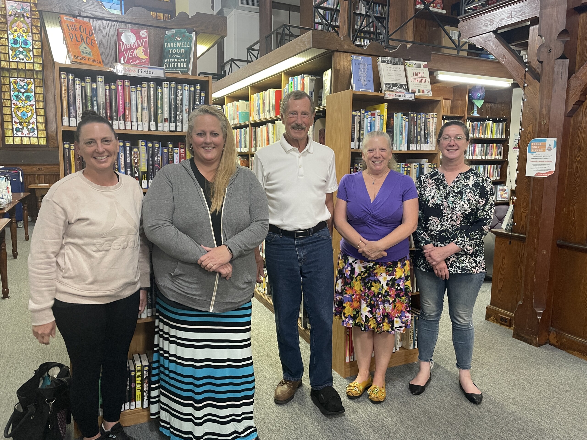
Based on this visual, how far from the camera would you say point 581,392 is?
104 inches

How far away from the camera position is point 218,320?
1897mm

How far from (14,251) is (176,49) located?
496cm

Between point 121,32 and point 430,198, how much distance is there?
198cm

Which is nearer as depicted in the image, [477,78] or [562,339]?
[562,339]

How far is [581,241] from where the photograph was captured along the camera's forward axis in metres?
3.18

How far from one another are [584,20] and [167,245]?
3.33 meters

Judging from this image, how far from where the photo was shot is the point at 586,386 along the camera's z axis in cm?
272

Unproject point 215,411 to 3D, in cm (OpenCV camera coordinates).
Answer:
(-36, 89, 194)

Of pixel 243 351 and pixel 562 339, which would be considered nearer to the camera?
pixel 243 351

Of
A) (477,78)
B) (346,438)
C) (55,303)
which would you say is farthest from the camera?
(477,78)

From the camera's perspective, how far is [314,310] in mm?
2398

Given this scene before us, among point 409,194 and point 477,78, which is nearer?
point 409,194

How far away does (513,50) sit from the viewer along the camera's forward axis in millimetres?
3455

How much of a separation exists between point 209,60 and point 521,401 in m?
10.4

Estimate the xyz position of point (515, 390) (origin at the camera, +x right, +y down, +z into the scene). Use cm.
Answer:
(141, 108, 266)

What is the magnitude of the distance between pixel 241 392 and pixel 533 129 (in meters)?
3.00

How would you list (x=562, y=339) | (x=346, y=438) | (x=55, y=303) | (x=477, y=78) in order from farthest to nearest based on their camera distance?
(x=477, y=78)
(x=562, y=339)
(x=346, y=438)
(x=55, y=303)

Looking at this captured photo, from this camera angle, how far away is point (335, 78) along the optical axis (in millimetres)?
3137

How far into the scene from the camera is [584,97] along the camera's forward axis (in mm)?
3053

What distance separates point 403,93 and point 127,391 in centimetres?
253

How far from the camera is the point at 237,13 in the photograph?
1009cm

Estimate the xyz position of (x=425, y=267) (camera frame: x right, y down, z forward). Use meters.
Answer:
(0.79, 0.28, 2.50)
